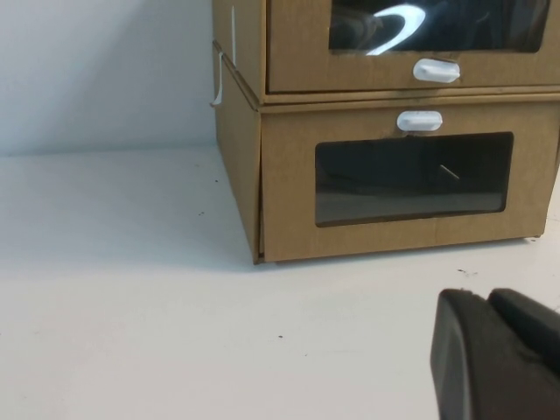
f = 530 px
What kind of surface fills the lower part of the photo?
It is a plain, flat, pale surface with a few small dark specks on it.
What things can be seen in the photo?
There is a brown cabinet-like box with dark windows and pale handles, and dark gripper fingers at the lower right edge.
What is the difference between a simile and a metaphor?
A simile compares two things using a word such as "like" or "as", while a metaphor describes one thing as if it were another.
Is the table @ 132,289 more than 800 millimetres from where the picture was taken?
No.
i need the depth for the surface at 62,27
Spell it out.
Six hundred fifty-four millimetres.
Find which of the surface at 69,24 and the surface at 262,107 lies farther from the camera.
The surface at 69,24.
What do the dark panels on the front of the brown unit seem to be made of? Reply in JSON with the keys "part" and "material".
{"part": "dark front panels", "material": "glossy see-through plastic or glass"}
